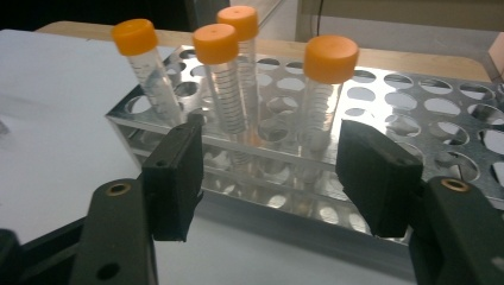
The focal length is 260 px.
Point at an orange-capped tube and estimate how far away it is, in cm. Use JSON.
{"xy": [331, 52], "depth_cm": 9.9}
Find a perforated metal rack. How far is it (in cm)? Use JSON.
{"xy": [438, 114], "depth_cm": 15.0}
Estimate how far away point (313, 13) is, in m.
1.35
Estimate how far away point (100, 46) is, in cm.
41.3
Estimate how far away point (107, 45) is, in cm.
41.4
